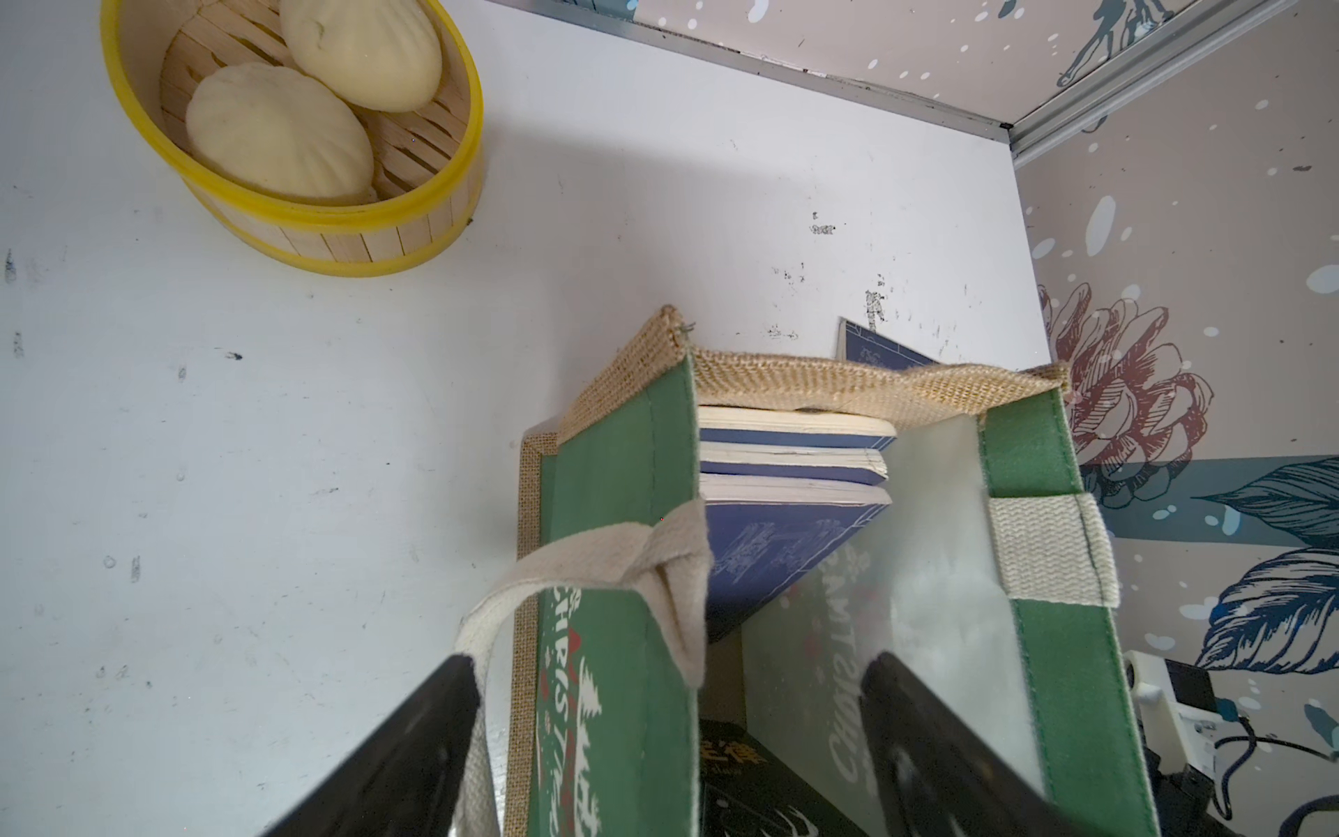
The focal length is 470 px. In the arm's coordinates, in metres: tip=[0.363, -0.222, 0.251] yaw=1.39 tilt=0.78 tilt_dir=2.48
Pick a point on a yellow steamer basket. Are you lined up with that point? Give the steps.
Yellow steamer basket: pixel (169, 42)
Where the gripper would land if it went straight down: (514, 564)
Offset right in the picture ≈ -0.196 m
Offset up in the picture ≈ 0.261 m
Picture right, in the arm's axes = (cos(yaw), sin(yaw)) = (cos(1.39), sin(1.39)) = (0.180, 0.984)
Picture up, in the arm's axes = (-sin(yaw), cos(yaw)) = (-0.984, 0.180)
Move = offset right × picture right + offset up × picture up = -0.196 × (0.180, 0.984) + 0.261 × (-0.984, 0.180) = (-0.292, -0.146) m
Target = tip + move = (0.363, -0.222) + (-0.292, -0.146) = (0.071, -0.368) m
Length of the move = √((-0.292)² + (-0.146)²) = 0.326 m
Lined up (within 0.02 m)? 0.326 ≥ 0.02, so no
